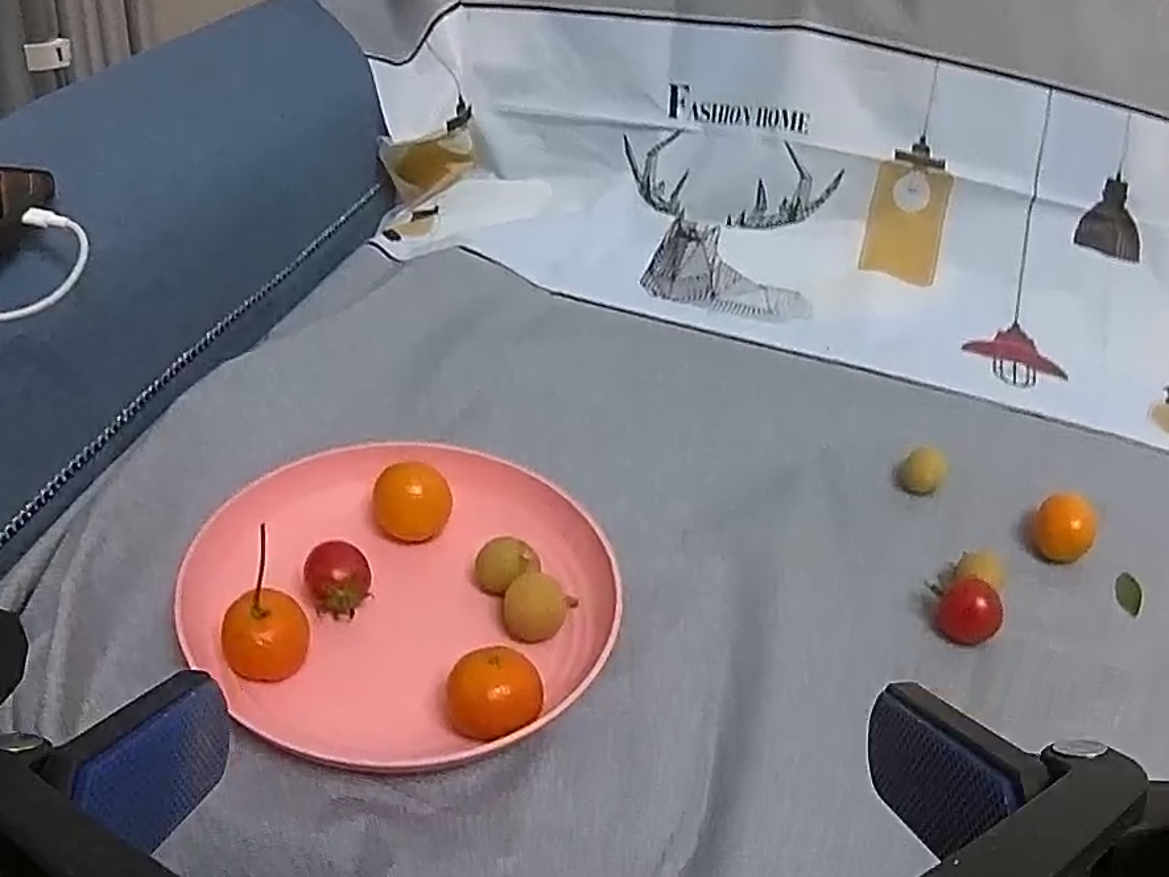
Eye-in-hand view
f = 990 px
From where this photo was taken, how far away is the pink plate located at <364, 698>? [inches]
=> It's roughly 16.1 inches from the lens.
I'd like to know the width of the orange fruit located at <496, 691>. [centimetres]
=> Best guess: 3.9 centimetres.
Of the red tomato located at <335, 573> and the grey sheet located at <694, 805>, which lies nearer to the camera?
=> That would be the grey sheet.
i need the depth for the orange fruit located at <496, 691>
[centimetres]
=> Somewhere near 38.2 centimetres.
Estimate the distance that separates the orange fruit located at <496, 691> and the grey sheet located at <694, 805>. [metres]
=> I get 0.092 metres.
